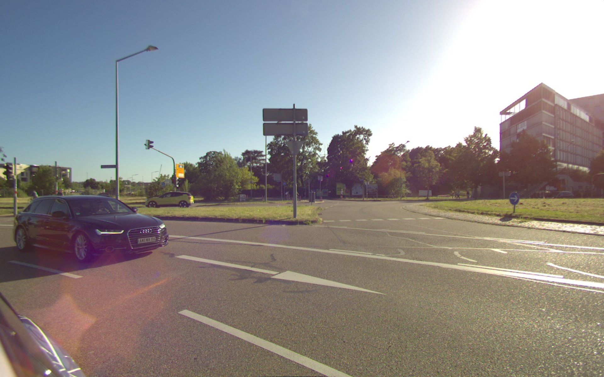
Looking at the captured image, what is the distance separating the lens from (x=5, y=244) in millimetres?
8571

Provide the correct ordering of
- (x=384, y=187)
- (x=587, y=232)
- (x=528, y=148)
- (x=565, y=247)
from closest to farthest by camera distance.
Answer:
(x=565, y=247)
(x=587, y=232)
(x=528, y=148)
(x=384, y=187)

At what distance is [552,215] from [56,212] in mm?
16710

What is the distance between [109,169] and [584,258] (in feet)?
74.2

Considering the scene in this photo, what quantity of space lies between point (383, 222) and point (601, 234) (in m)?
6.40

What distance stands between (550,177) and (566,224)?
57670 millimetres

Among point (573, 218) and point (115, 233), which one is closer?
point (115, 233)

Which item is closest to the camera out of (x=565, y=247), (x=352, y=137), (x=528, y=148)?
(x=565, y=247)

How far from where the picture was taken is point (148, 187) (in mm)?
40797

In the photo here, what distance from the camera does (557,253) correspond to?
6.52m

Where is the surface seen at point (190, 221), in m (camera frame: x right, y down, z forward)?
(-5.15, 1.57, 15.10)

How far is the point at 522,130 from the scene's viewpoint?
57.9 meters

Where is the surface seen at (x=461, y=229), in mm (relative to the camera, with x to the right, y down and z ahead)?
(5461, 1351, 10446)

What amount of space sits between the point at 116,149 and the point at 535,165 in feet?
212

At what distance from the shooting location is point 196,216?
1529 cm

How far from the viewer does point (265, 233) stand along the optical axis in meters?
10.5

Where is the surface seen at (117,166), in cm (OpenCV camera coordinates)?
(-1144, -133, 2000)

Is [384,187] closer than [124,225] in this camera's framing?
No

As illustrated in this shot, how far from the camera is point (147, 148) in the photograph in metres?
28.3

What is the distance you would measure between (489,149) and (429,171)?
11768mm

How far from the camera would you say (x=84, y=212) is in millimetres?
8435

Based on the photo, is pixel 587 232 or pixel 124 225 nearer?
pixel 124 225

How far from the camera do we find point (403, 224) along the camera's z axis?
12278 millimetres
